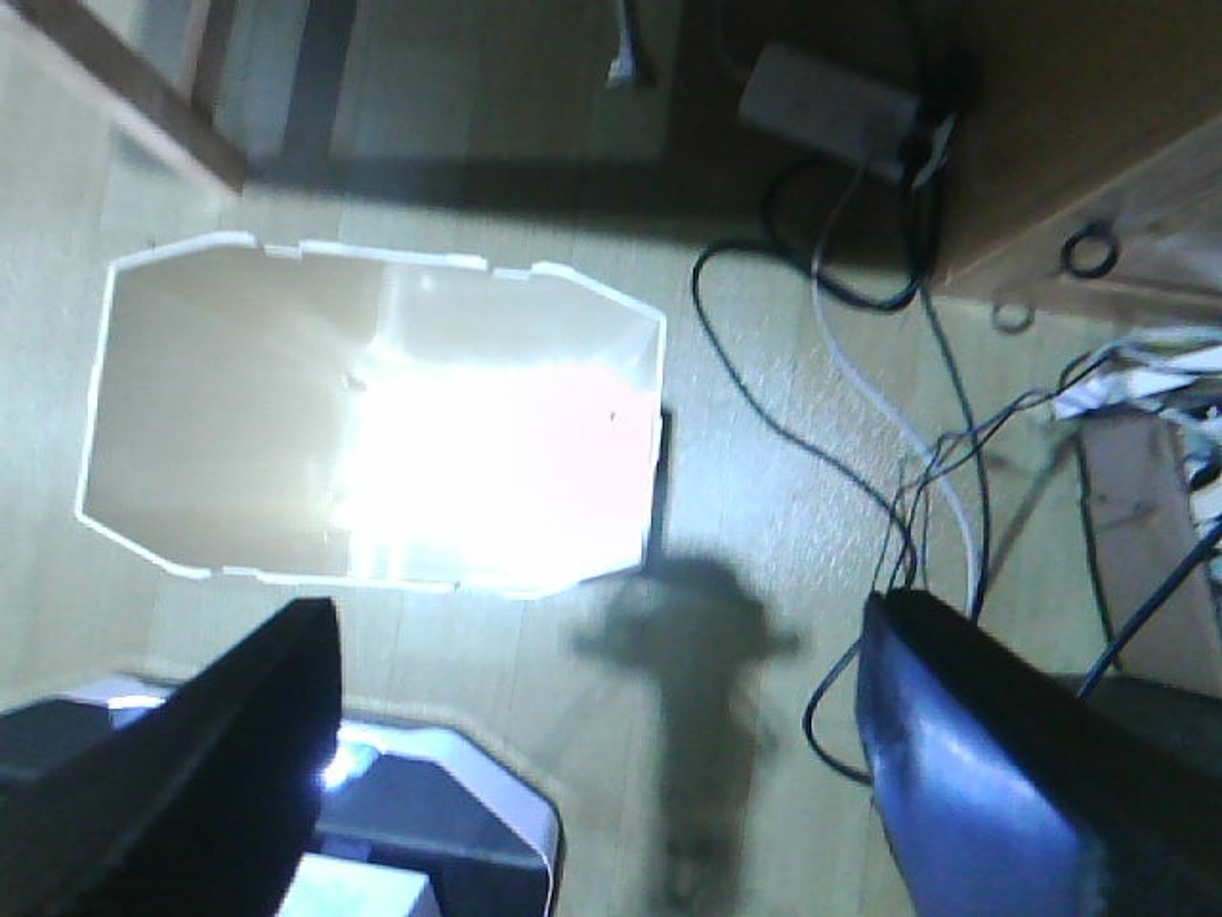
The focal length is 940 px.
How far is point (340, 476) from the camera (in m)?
0.888
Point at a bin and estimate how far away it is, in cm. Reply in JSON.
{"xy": [231, 383], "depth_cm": 72.5}
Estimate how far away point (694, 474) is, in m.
0.972
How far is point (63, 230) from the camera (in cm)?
99.2
